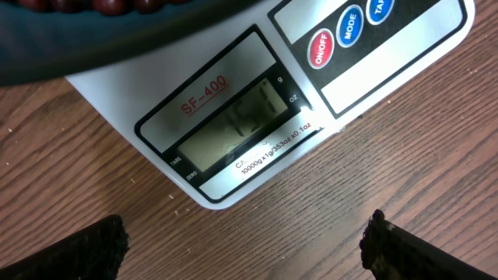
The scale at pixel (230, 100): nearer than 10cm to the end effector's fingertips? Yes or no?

yes

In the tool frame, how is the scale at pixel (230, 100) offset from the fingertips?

left by 0.8cm, up by 4.0cm and forward by 3.5cm

